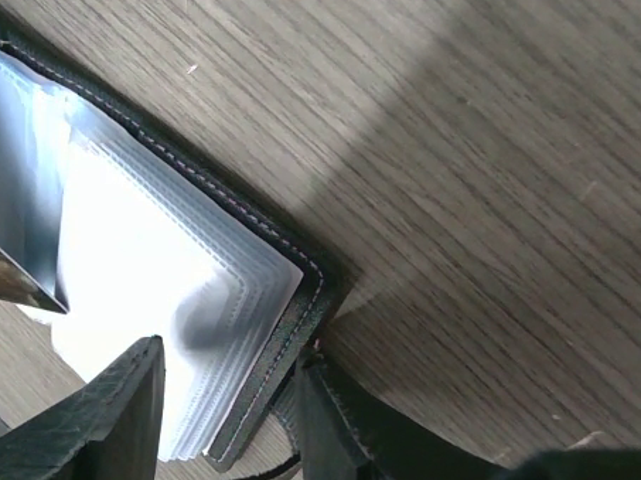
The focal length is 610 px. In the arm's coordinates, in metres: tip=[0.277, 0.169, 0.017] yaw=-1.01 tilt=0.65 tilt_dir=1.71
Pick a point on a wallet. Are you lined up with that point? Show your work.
Wallet: at (162, 252)
Going straight down, the gripper lands at: (228, 355)
Error right in the picture ~ -0.018 m
Error up in the picture ~ 0.023 m
Picture right, in the arm's axes = (cos(yaw), sin(yaw)) = (cos(-1.01), sin(-1.01)) = (0.532, -0.847)
Picture up, in the arm's axes = (-sin(yaw), cos(yaw)) = (0.847, 0.532)
Move = error right * picture right + error up * picture up = -0.018 * (0.532, -0.847) + 0.023 * (0.847, 0.532) = (0.010, 0.027) m
Goal = tip + move = (0.277, 0.169) + (0.010, 0.027) = (0.287, 0.196) m
Distance to move = sqrt(0.010**2 + 0.027**2) = 0.029 m
Lined up (within 0.02 m)? 0.029 >= 0.02, so no
